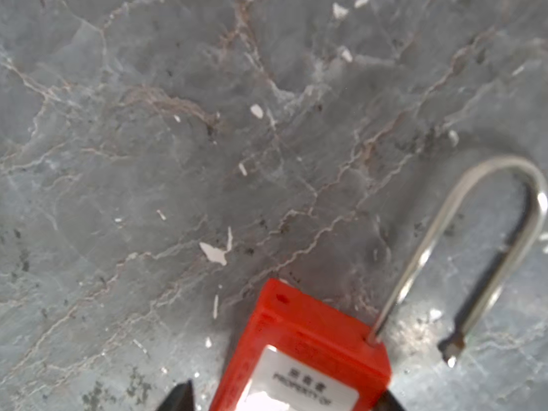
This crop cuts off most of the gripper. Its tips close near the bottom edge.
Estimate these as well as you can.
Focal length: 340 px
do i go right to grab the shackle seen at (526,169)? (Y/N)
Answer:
Y
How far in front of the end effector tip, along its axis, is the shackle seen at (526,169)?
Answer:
2.2 centimetres
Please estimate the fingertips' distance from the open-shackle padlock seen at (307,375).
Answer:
1.4 centimetres
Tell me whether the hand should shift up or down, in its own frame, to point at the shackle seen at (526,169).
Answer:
up
